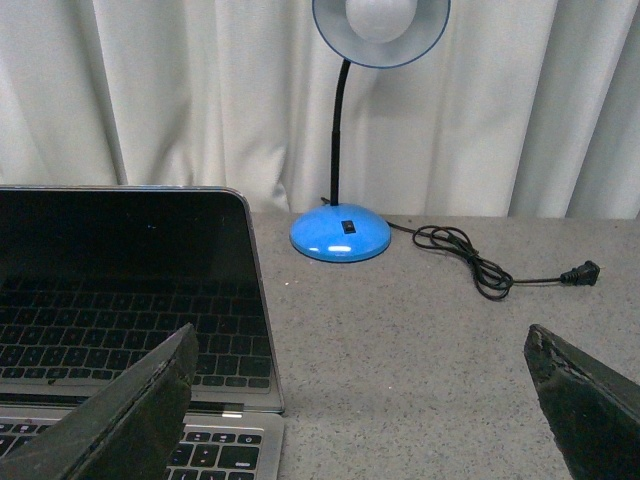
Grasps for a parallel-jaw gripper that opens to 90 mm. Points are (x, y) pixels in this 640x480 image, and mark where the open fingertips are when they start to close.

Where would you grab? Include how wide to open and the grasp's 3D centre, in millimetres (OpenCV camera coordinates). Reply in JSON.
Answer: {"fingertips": [[566, 268], [593, 290]], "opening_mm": 48, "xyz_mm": [318, 42, 485]}

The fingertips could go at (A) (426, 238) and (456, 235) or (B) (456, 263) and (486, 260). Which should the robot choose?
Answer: B

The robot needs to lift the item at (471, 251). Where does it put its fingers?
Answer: [[460, 280], [508, 271]]

